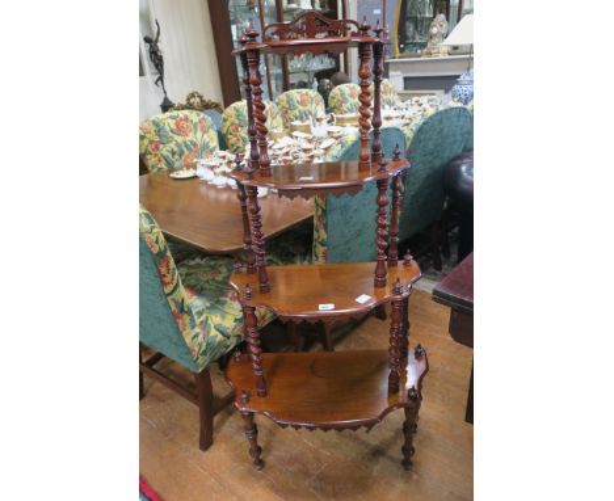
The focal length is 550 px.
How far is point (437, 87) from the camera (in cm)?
530.6
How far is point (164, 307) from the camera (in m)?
1.57
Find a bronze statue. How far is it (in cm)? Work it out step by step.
Location: (158, 66)
Edge pixels: (156, 20), (165, 112)
Span in pixels = √((165 - 156)² + (112 - 20)²) = 92 px
Real span ≈ 69.4 cm
Depth = focal length · real span / span in pixels = 550 · 69.4 / 92 = 414.9 cm
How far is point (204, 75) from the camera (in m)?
4.69
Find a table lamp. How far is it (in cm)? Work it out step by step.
Location: (467, 76)
Edge pixels: (463, 17), (463, 104)
Span in pixels = 104 - 17 = 87 px
Real span ≈ 55.5 cm
Depth = focal length · real span / span in pixels = 550 · 55.5 / 87 = 350.9 cm
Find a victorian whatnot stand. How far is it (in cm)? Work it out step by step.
Location: (328, 282)
Edge pixels: (312, 11), (332, 428)
Span in pixels = √((332 - 312)² + (428 - 11)²) = 417 px
Real span ≈ 117.9 cm
Depth = focal length · real span / span in pixels = 550 · 117.9 / 417 = 155.5 cm
